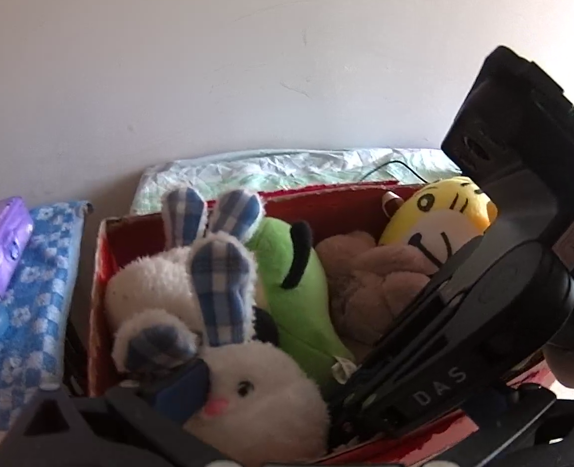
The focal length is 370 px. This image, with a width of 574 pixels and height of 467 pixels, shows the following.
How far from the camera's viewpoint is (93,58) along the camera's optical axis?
0.49 m

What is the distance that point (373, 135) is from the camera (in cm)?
68.7

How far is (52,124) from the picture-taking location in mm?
519

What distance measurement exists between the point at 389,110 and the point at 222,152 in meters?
0.32

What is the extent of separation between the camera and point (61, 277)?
15.22 inches

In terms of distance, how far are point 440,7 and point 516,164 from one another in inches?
24.99

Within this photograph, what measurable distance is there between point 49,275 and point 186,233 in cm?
28.1

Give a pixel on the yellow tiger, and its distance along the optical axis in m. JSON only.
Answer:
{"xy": [442, 220], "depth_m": 0.240}

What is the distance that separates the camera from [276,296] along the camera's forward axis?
202 millimetres

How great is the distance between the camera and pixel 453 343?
0.10 metres

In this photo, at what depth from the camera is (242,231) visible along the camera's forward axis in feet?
0.71

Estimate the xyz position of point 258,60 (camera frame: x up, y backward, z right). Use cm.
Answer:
(28.5, -56.4, -5.3)

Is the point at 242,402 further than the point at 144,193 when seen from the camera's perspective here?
No

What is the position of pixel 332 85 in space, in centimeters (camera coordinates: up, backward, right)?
(26.2, -61.6, 7.4)

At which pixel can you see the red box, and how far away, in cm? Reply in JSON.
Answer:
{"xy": [99, 290], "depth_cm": 17.6}

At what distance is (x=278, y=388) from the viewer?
0.13 m

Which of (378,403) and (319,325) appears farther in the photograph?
(319,325)

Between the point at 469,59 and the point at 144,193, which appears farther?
the point at 469,59

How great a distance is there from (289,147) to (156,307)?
54.0 cm
